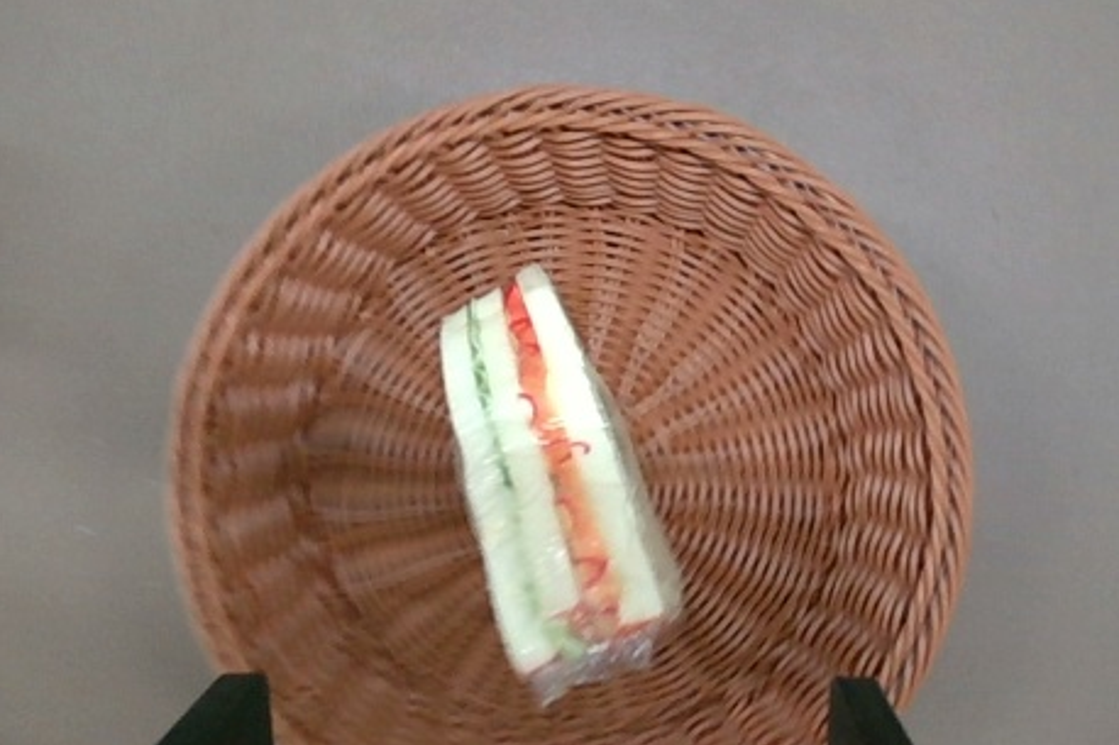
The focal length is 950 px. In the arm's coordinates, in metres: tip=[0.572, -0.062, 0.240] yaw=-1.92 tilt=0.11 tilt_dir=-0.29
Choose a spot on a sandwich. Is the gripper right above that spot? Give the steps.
Sandwich: pixel (550, 484)
Where the gripper would land: (586, 541)
Offset right in the image ≈ -0.011 m
Offset up in the image ≈ 0.015 m
Image right, in the arm's axes = (cos(yaw), sin(yaw)) = (cos(-1.92), sin(-1.92)) = (-0.342, -0.940)
Image up, in the arm's axes = (-sin(yaw), cos(yaw)) = (0.940, -0.342)
Move = offset right * image right + offset up * image up = -0.011 * (-0.342, -0.940) + 0.015 * (0.940, -0.342) = (0.018, 0.005) m
Target = tip + move = (0.572, -0.062) + (0.018, 0.005) = (0.590, -0.057) m
Distance to move = sqrt(0.018^2 + 0.005^2) = 0.019 m
Lined up (within 0.02 m)? 0.019 < 0.02, so yes
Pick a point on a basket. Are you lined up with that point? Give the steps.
Basket: pixel (839, 426)
Where the gripper would land: (586, 541)
Offset right in the image ≈ 0.098 m
Offset up in the image ≈ 0.023 m
Image right, in the arm's axes = (cos(yaw), sin(yaw)) = (cos(-1.92), sin(-1.92)) = (-0.342, -0.940)
Image up, in the arm's axes = (-sin(yaw), cos(yaw)) = (0.940, -0.342)
Move = offset right * image right + offset up * image up = 0.098 * (-0.342, -0.940) + 0.023 * (0.940, -0.342) = (-0.012, -0.100) m
Target = tip + move = (0.572, -0.062) + (-0.012, -0.100) = (0.560, -0.162) m
Distance to move = sqrt((-0.012)^2 + (-0.100)^2) = 0.101 m
Lined up (within 0.02 m)? 0.101 >= 0.02, so no
